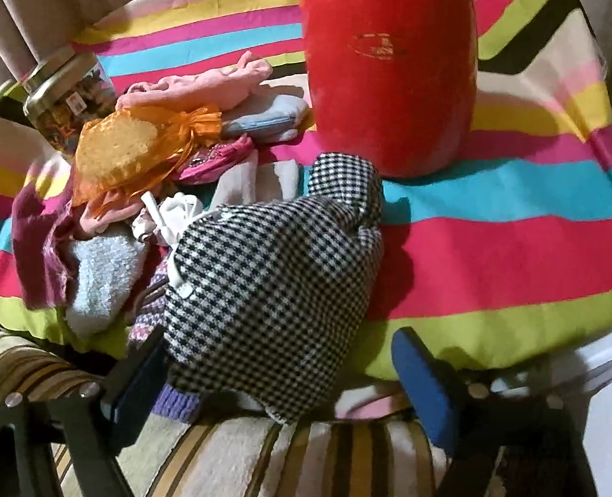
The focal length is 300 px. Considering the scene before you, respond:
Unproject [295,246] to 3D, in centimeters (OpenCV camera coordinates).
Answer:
(-0.4, -0.1, 12.5)

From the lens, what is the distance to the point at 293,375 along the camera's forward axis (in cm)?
12.5

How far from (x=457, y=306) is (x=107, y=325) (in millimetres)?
247

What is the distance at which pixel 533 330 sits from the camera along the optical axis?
0.147m

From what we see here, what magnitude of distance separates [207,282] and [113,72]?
0.602 m

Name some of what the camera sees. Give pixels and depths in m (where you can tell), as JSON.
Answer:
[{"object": "metal lid", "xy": [53, 81], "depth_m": 0.235}, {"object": "orange mesh pouch", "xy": [124, 149]}, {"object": "striped towel", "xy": [280, 492], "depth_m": 0.100}, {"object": "pale blue sock", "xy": [104, 276], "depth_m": 0.186}, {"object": "black-and-white houndstooth cloth", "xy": [271, 272], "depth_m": 0.116}, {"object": "tall red canister", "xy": [387, 56], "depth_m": 0.138}]

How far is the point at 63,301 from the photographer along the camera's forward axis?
0.566 feet

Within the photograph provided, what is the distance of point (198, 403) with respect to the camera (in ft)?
0.459

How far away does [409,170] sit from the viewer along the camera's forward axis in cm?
20.5

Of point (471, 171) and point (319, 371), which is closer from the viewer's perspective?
point (319, 371)

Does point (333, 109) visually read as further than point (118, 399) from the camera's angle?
Yes

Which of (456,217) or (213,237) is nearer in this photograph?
(213,237)

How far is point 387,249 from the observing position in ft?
0.638

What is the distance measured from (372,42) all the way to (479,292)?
16.0cm

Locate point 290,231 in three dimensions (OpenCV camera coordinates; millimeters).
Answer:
(-6, -7, 125)

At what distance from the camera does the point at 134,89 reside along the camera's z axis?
263 millimetres

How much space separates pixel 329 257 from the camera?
13.5 centimetres

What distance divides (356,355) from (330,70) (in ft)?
0.568
